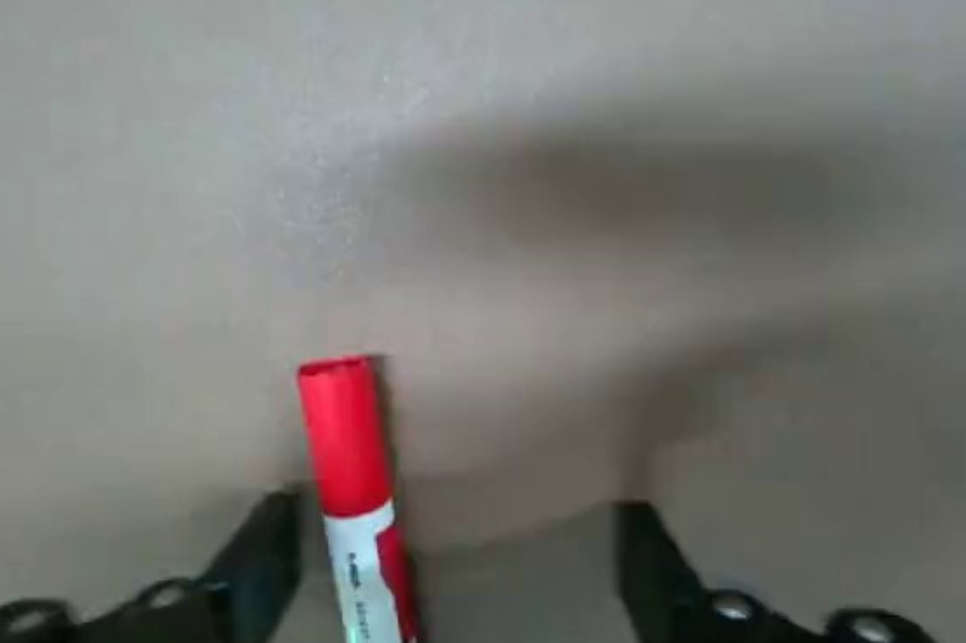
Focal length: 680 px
Work out whether, in its camera frame, the gripper shifts up or down to point straight at the red-capped whiteboard marker at column 334, row 388. Reply in plain English.
In the gripper's camera frame, the direction toward the red-capped whiteboard marker at column 334, row 388 is up.
How far left or right should I steer the arm to line up with the red-capped whiteboard marker at column 334, row 388? (in centimetres) Reply in plain English.
Measured sideways from the fingers, the position of the red-capped whiteboard marker at column 334, row 388 is 2.3 centimetres left.
